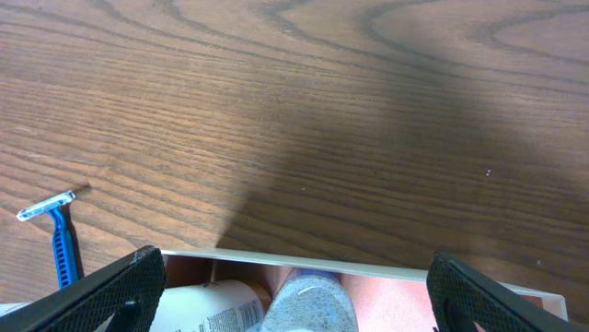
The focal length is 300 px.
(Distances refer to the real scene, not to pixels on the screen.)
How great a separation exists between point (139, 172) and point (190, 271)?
9.6 centimetres

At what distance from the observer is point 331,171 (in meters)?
0.25

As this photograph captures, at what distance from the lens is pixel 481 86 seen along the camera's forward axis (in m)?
0.26

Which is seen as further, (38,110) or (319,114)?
(38,110)

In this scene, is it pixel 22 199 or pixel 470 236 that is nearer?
pixel 470 236

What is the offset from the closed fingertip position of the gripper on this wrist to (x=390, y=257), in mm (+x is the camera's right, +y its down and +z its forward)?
(75, 35, 130)

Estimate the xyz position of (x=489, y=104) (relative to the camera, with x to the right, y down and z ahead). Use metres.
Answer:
(0.167, -0.051, 0.250)

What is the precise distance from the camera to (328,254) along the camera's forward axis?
229 mm

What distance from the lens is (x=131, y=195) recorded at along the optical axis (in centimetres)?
25.3

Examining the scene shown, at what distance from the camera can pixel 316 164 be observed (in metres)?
0.25

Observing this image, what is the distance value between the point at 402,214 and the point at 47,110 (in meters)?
0.34

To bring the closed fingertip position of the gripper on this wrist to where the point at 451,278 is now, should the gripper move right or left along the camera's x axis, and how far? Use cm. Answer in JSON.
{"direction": "right", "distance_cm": 4.3}

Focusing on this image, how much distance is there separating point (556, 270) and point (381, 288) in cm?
12.7

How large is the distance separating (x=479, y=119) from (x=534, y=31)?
0.337ft

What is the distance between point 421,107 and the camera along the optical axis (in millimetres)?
254

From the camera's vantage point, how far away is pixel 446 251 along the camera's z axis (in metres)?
0.22

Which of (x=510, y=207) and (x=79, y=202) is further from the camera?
(x=79, y=202)

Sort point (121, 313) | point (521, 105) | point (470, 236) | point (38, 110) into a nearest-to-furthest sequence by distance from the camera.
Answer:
point (121, 313) → point (470, 236) → point (521, 105) → point (38, 110)

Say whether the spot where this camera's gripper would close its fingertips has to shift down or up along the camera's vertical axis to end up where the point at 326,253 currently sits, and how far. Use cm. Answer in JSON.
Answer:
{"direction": "down", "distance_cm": 3.3}

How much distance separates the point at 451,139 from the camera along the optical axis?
0.24 m

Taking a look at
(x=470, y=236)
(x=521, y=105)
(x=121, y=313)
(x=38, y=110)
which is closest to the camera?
(x=121, y=313)

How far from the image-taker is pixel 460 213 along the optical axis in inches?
9.02

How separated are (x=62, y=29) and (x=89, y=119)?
0.368 ft

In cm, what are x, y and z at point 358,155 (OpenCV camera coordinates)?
(5.5, -0.8, 24.7)

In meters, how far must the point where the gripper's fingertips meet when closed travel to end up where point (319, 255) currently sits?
0.14

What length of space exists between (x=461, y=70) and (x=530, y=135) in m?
0.08

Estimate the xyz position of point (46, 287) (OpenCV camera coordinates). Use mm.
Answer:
(-197, 98, 238)
